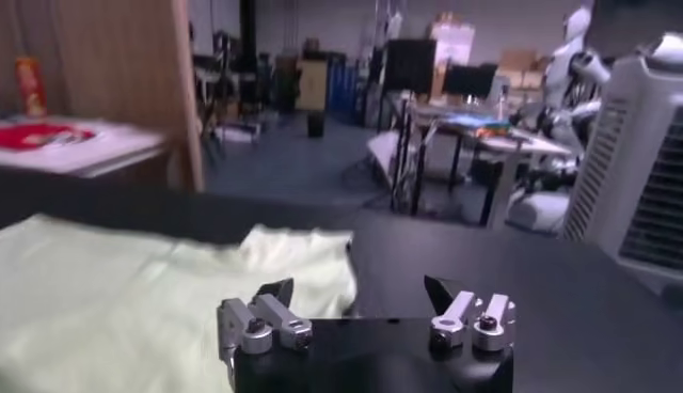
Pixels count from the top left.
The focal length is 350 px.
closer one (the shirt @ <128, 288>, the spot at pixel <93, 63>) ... The shirt @ <128, 288>
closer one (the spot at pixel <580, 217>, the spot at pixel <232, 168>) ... The spot at pixel <580, 217>
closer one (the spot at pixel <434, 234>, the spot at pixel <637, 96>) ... The spot at pixel <434, 234>
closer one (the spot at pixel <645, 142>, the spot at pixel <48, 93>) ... The spot at pixel <645, 142>
